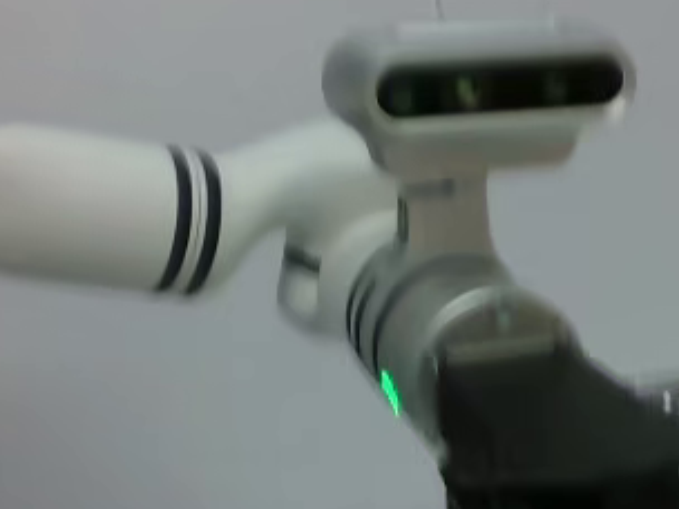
(1) Range to the spot at [166, 400]?
Solution: Approximately 83.9 cm.
(2) Please tell me the depth of the spot at [101, 440] as seen from the camera.
Solution: Approximately 84.2 cm.
(3) In this picture, how far from the camera is the spot at [79, 210]?
Solution: Approximately 48.3 cm.
